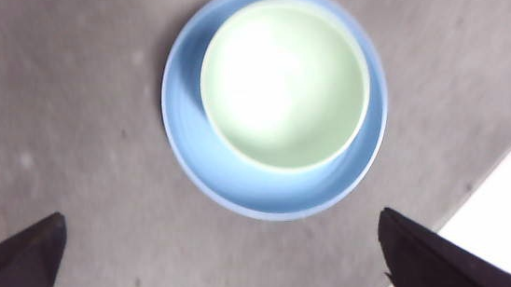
Does the end effector need a leftward or rightward shift to align with the plate located at column 185, row 130?
=> left
Work out how far the bowl located at column 283, row 84 is from the camera's viewpoint.
=> 39.2 cm
Checking alignment with the bowl located at column 283, row 84: does the arm go left or right?
=> right
Checking: how far is the plate located at column 185, row 130 from my camera right now?
=> 36.8 cm
